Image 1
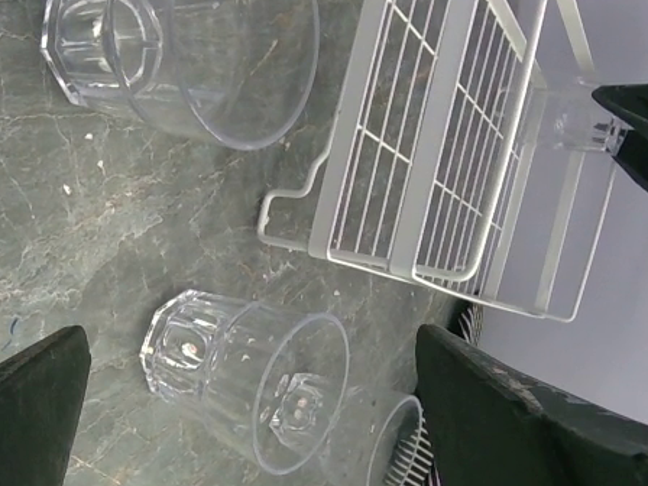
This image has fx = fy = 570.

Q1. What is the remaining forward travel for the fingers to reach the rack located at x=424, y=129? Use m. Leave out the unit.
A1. 0.165

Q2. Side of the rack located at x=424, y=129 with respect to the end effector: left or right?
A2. right

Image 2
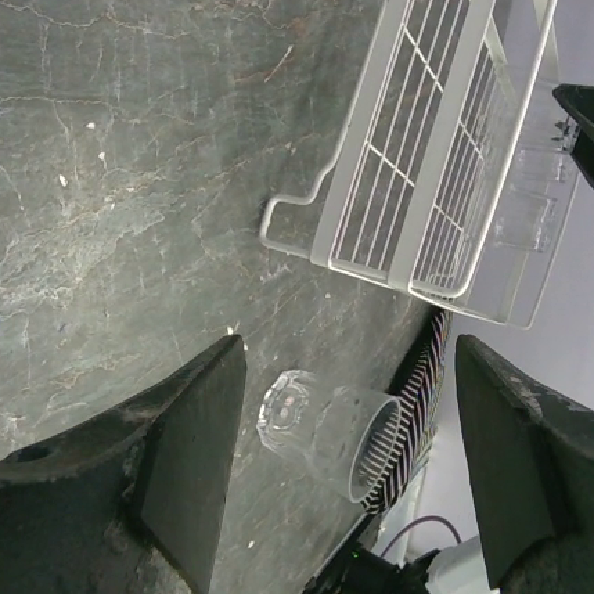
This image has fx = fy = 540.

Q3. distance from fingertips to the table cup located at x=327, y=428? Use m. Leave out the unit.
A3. 0.267

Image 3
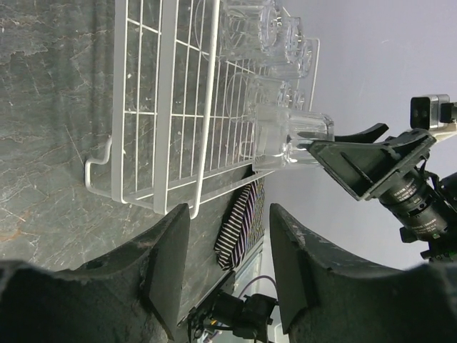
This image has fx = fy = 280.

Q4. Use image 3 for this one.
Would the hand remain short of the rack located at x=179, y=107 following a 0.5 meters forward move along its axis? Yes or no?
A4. No

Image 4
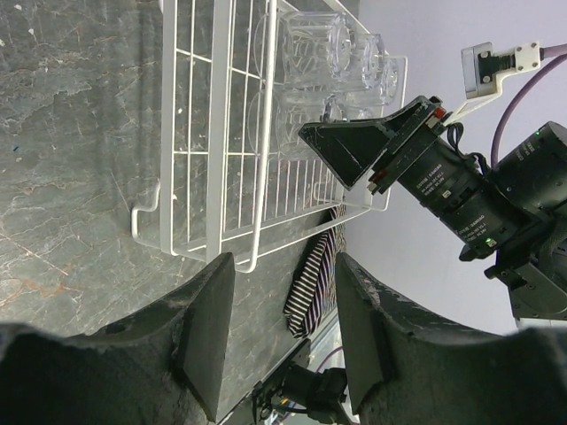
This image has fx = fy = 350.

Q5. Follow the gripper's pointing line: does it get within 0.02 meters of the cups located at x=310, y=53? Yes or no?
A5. No

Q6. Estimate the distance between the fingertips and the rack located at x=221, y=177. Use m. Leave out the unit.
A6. 0.127

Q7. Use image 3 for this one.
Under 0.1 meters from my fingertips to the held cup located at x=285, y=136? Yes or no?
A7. No

